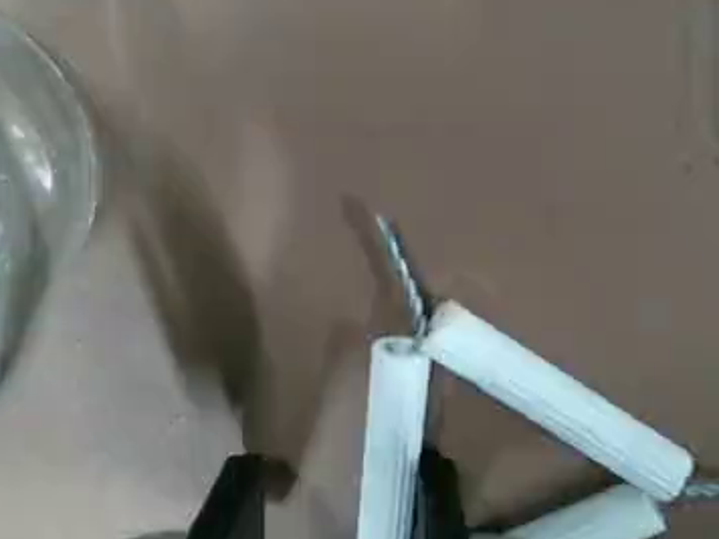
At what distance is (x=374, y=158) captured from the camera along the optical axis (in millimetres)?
136

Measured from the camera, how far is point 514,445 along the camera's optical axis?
15.5cm

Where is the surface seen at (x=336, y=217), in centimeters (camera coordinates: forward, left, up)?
(14.1, 0.4, 1.0)

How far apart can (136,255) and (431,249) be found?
56 mm

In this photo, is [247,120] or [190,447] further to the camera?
[190,447]

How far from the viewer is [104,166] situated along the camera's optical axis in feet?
0.469

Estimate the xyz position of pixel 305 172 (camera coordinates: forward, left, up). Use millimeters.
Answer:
(139, 9, 17)

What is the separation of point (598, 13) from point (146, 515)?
13.6 cm

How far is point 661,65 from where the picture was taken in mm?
125

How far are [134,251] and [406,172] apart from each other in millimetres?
54

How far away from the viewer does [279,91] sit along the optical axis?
13.4 cm

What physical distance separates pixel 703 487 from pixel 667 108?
0.076 metres

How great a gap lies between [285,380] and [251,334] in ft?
0.038

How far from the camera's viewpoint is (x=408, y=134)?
134 millimetres

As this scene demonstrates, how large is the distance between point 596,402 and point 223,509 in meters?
0.071

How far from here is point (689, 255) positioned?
0.446 feet

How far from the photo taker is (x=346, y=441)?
0.522 ft

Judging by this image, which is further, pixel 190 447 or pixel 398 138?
pixel 190 447

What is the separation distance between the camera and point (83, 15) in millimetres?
133

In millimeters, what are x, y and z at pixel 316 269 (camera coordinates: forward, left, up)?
(146, 8, 0)

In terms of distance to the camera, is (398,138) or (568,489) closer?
(398,138)
